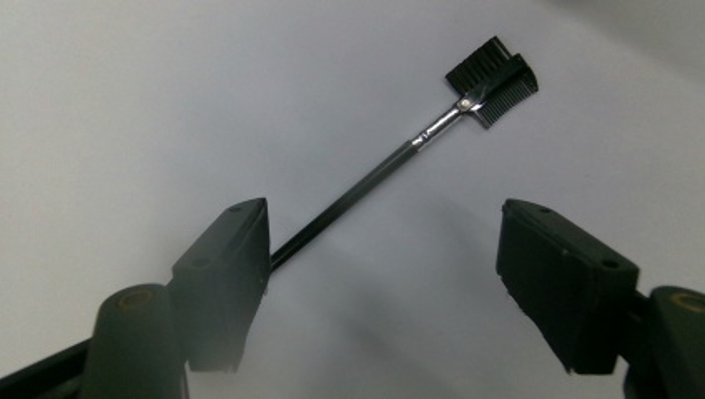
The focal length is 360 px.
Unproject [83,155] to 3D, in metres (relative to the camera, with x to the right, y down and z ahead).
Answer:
(-0.120, -0.019, 0.161)

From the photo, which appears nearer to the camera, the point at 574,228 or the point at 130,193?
the point at 574,228

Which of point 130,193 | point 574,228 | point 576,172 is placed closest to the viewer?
point 574,228

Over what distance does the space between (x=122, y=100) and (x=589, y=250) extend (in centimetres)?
17.8

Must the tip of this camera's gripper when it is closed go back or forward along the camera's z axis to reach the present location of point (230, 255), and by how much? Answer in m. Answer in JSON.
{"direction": "back", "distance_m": 0.040}

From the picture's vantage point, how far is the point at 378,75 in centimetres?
13.9

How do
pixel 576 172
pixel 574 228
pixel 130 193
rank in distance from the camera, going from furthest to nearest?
1. pixel 130 193
2. pixel 576 172
3. pixel 574 228

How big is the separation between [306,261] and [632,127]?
0.429ft

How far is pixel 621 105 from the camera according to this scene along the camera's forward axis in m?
0.128

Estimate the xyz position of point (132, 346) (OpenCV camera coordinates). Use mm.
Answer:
(-32, 22, 52)

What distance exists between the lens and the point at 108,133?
158 millimetres

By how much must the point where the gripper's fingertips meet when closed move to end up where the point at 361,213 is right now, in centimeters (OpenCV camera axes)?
(-0.5, -0.1, 3.1)

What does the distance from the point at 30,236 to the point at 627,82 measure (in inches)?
10.15

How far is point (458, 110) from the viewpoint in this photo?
13.5cm

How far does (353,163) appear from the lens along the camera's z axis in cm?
14.3

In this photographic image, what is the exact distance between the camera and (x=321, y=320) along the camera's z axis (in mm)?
149

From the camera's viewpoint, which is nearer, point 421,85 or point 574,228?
point 574,228

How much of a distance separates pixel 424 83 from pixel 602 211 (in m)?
0.080

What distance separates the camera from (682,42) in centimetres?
12.4

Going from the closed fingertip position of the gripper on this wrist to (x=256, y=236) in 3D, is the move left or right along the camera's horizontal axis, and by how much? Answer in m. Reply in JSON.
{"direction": "left", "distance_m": 0.032}

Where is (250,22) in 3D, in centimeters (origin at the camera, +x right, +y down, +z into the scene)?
(-4.1, -7.1, 14.6)

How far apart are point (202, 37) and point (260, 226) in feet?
0.334

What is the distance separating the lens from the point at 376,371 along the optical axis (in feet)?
0.481

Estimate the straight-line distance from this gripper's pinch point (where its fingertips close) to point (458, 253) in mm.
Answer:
44

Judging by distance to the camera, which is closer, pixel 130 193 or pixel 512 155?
pixel 512 155

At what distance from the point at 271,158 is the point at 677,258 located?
155mm

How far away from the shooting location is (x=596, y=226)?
0.131m
